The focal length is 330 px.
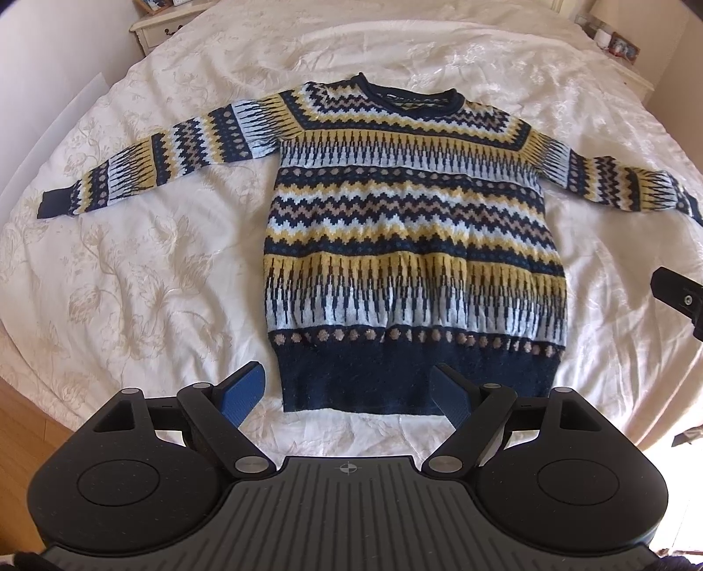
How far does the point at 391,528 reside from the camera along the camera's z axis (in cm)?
4.5

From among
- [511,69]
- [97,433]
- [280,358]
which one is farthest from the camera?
[511,69]

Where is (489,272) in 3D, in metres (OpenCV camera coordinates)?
(0.147, -0.024, 0.343)

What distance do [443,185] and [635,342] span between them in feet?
1.103

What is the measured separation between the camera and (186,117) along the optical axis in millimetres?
436

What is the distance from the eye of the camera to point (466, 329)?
32.1cm

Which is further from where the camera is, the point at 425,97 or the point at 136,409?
the point at 425,97

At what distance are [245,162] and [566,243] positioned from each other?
1.477 ft

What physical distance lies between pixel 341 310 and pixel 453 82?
0.497 m

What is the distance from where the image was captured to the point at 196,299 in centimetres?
32.3

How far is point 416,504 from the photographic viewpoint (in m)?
0.050

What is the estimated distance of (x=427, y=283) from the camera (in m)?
0.339

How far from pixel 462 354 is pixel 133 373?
35.0 centimetres

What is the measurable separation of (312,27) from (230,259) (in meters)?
0.694

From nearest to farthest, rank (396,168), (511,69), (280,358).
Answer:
(280,358) → (396,168) → (511,69)

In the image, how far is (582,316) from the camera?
1.094ft

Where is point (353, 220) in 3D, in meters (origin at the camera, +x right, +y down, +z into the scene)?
(-0.003, -0.083, 0.366)

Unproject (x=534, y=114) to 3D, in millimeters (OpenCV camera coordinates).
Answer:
(343, -345, 490)

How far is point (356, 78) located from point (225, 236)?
355mm

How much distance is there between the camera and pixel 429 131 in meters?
0.444

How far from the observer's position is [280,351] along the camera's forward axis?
300 mm

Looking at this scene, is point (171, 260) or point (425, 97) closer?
point (171, 260)

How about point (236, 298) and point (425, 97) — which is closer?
point (236, 298)
